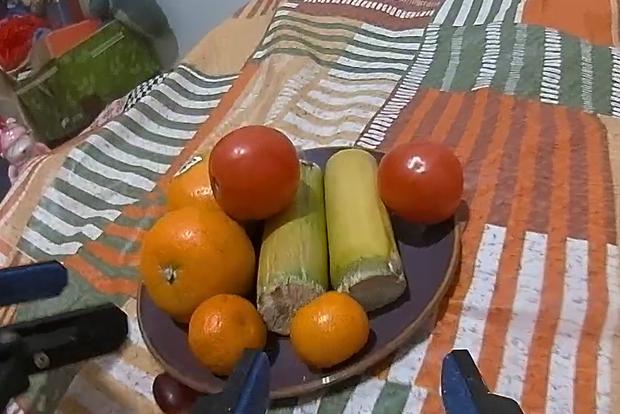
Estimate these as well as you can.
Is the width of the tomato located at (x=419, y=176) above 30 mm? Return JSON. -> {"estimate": true}
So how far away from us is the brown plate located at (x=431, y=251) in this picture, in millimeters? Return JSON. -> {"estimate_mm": 217}
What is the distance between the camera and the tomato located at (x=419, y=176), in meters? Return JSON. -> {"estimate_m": 0.207}
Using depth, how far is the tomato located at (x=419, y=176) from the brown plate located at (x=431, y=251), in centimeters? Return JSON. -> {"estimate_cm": 3.9}
